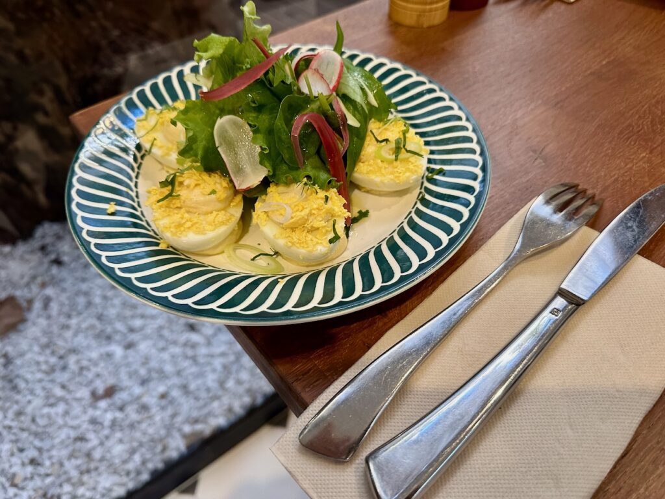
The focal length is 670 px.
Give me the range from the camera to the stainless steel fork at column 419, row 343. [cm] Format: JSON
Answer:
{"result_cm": 32.3}
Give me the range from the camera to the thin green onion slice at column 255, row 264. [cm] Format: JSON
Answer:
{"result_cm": 38.0}
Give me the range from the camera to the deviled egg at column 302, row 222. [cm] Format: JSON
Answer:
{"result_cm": 36.5}
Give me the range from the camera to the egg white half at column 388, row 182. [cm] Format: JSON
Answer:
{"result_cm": 39.7}
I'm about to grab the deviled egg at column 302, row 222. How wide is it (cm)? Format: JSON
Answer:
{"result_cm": 4.2}
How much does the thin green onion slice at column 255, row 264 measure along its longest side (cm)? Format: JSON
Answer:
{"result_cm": 3.6}
